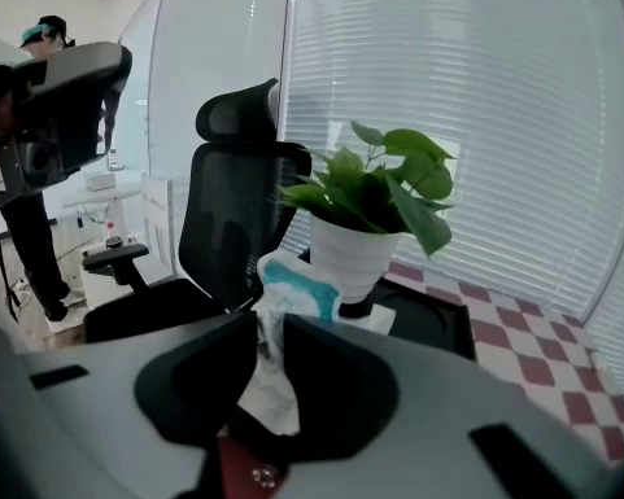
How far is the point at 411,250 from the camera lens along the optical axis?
518 millimetres

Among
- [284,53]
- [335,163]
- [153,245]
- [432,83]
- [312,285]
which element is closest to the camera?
[312,285]

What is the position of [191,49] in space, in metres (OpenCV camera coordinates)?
(-0.535, -0.943, 0.522)

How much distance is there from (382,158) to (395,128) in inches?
3.26

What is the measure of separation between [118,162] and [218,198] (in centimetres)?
189.3

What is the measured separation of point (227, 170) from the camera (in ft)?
1.718

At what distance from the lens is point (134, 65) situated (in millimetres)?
718

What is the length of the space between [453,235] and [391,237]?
15.89 inches

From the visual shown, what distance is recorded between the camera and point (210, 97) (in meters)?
0.594

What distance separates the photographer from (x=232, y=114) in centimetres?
46.0

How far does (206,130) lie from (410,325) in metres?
0.718

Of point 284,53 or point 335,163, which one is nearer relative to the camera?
point 335,163

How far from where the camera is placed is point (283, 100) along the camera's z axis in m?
0.503

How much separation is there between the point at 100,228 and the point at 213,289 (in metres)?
1.889

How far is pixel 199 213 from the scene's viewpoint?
59.2 cm

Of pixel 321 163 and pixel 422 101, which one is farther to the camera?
pixel 321 163

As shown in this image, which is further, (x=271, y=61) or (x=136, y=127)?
(x=136, y=127)

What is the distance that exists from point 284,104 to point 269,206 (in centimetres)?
35.0

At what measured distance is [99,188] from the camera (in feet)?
2.106

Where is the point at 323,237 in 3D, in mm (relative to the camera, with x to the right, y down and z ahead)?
(12, -12, 199)

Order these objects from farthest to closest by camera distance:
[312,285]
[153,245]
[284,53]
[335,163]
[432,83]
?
[153,245] > [284,53] > [432,83] > [335,163] > [312,285]

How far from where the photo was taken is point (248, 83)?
0.515 meters

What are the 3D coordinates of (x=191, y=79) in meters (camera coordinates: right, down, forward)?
(-0.539, -0.792, 0.594)
